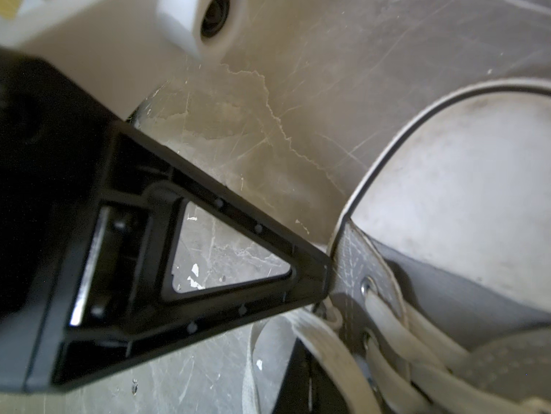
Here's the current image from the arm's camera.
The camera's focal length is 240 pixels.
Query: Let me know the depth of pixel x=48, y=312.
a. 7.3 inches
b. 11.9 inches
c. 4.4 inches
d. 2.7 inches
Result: d
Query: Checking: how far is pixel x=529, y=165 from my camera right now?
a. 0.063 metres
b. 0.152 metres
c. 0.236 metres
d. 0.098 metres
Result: a
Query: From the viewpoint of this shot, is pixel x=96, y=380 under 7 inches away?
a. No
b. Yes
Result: b
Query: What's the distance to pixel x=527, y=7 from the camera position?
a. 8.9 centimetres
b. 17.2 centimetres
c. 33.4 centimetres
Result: a
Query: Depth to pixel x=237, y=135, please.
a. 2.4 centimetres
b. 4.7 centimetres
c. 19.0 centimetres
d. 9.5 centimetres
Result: c
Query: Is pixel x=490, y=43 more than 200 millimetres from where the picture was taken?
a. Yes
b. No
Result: b
